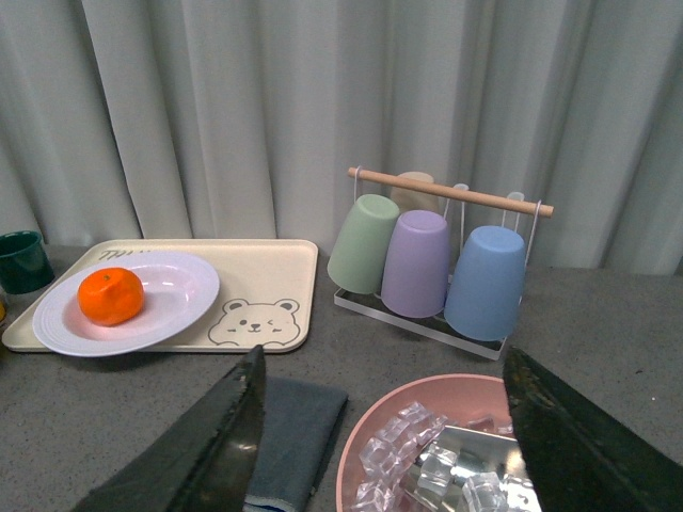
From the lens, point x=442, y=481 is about 291 millimetres away.
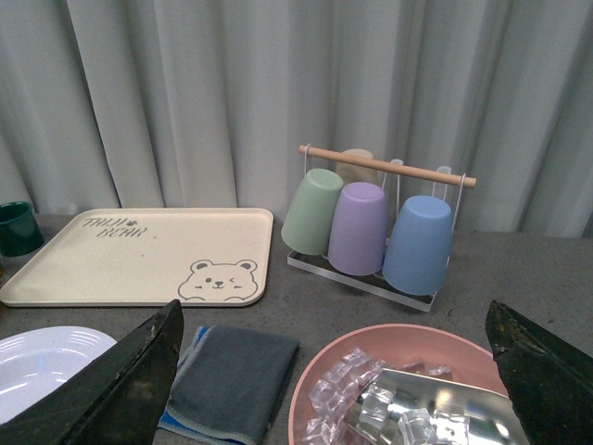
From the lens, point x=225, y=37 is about 574 millimetres away.
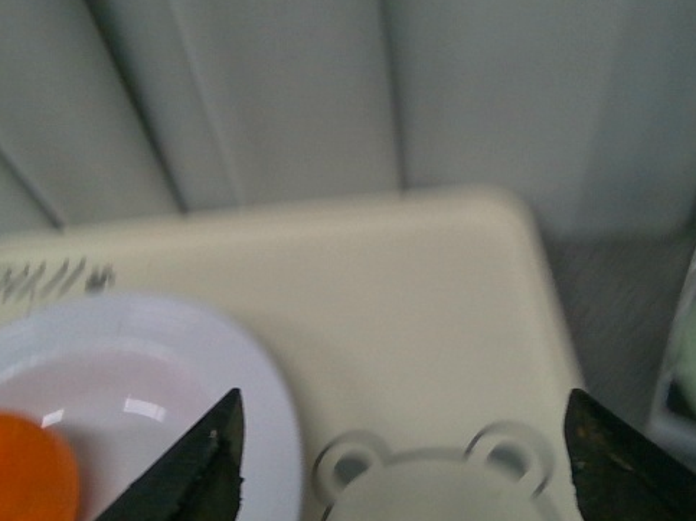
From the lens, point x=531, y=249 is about 321 millimetres away.
